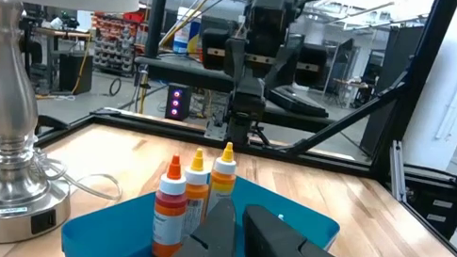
**How far to the left or right of where the gripper is pointing is the orange-topped bottle located at (x=171, y=198)? (Unit: mm)**
It's 58 mm to the left.

**Is the separation between the yellow bottle located at (x=223, y=177) and the tool tip below 100 mm? (Y/N)**
N

**The orange-topped bottle located at (x=171, y=198): still ahead of the fingertips after they advance 300 mm in the direction they face? (Y/N)**
N

